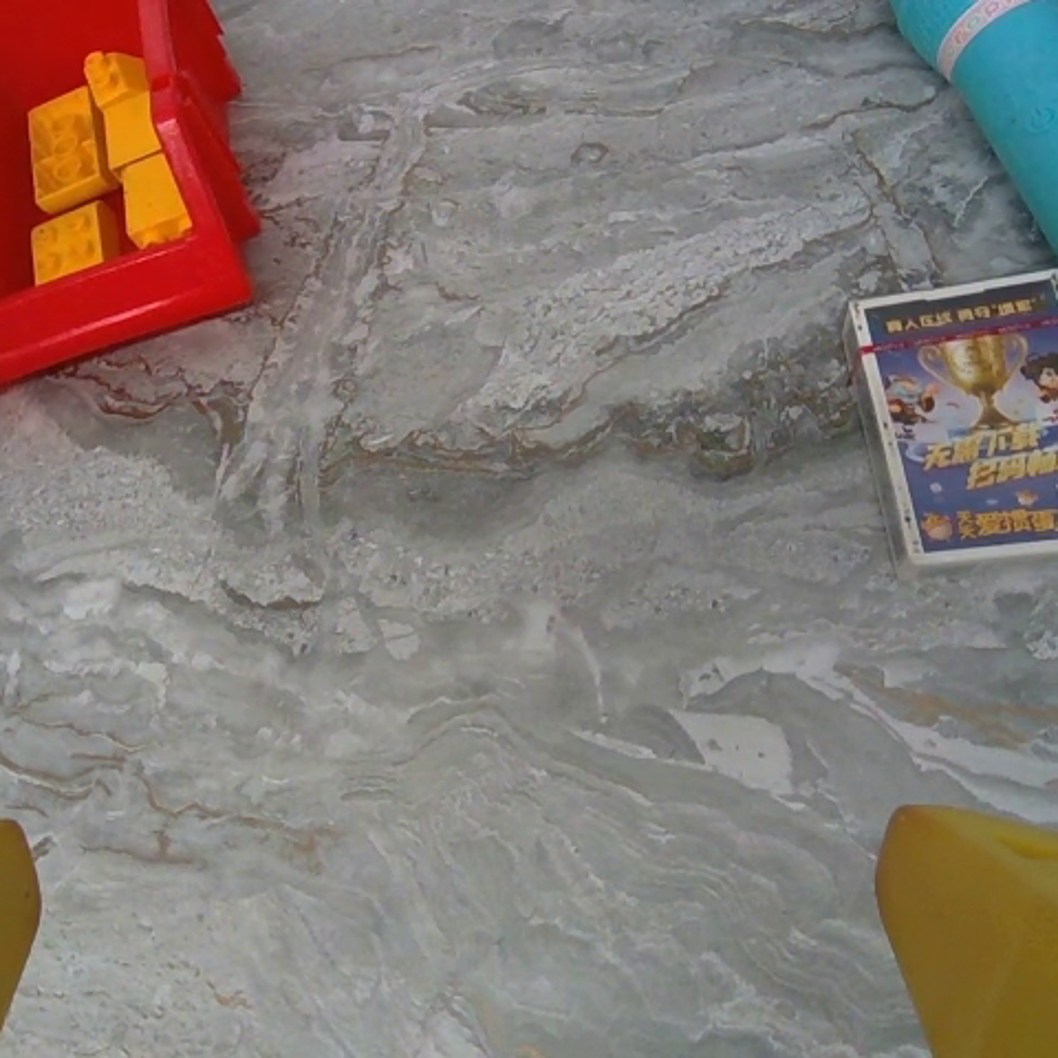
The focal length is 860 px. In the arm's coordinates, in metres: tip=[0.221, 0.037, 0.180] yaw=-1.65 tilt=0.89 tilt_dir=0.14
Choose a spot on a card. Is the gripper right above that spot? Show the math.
Card: at (995, 415)
Spot straight below the gripper: (609, 889)
Gap right in the image ≈ 0.123 m
Gap up in the image ≈ 0.123 m
Image right, in the arm's axes = (cos(yaw), sin(yaw)) = (cos(-1.65), sin(-1.65)) = (-0.079, -0.997)
Image up, in the arm's axes = (-sin(yaw), cos(yaw)) = (0.997, -0.079)
Move = gap right × image right + gap up × image up = 0.123 × (-0.079, -0.997) + 0.123 × (0.997, -0.079) = (0.113, -0.132) m
Target = tip + move = (0.221, 0.037) + (0.113, -0.132) = (0.334, -0.095) m
Length of the move = √(0.113² + (-0.132)²) = 0.174 m
Lined up (within 0.02 m)? 0.174 ≥ 0.02, so no
